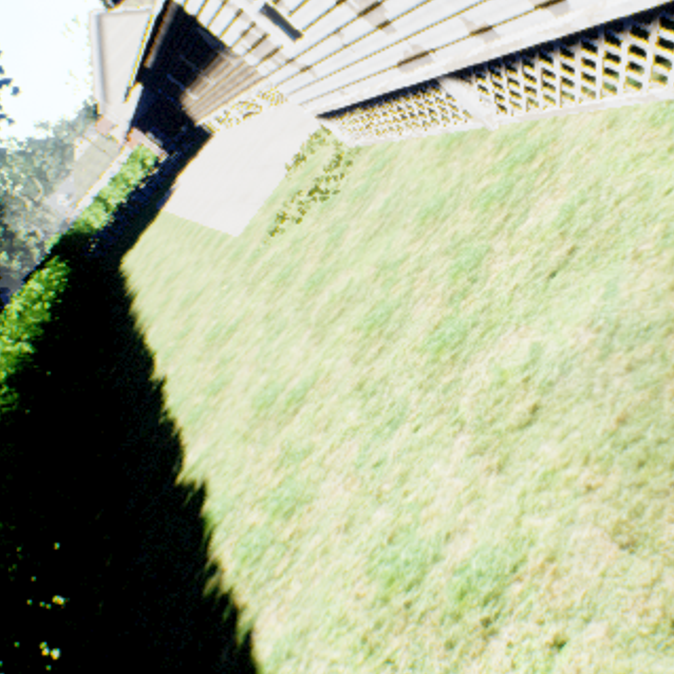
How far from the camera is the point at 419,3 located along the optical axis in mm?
6096

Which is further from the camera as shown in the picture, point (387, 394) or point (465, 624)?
point (387, 394)

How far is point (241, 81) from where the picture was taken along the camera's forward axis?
929 inches

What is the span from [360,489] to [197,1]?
8.19 meters

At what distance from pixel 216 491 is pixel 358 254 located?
3.21m

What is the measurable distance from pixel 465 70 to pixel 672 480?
16.9ft

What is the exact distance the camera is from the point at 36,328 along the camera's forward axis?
57.8 feet

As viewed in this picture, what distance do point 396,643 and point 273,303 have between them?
22.0ft

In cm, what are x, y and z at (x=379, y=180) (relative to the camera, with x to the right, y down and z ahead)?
(66, -234, 987)

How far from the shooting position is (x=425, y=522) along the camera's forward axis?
468 cm

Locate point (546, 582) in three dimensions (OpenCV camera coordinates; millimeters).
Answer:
(1117, 1277, 3585)

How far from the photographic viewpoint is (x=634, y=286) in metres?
4.17

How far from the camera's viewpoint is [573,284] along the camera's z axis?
4.72 meters

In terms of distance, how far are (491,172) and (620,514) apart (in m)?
4.44

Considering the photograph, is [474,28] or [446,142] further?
[446,142]

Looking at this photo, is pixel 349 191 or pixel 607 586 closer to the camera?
pixel 607 586

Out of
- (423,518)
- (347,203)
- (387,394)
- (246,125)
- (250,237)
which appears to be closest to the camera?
(423,518)

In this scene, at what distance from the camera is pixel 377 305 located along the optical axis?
24.2 ft

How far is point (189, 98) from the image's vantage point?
106 ft

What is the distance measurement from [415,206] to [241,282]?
5397 millimetres

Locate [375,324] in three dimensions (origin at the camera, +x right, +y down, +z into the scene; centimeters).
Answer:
(43, -15, 713)

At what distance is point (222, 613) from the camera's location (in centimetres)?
631

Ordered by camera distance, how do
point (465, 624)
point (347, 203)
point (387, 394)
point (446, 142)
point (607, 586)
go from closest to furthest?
1. point (607, 586)
2. point (465, 624)
3. point (387, 394)
4. point (446, 142)
5. point (347, 203)
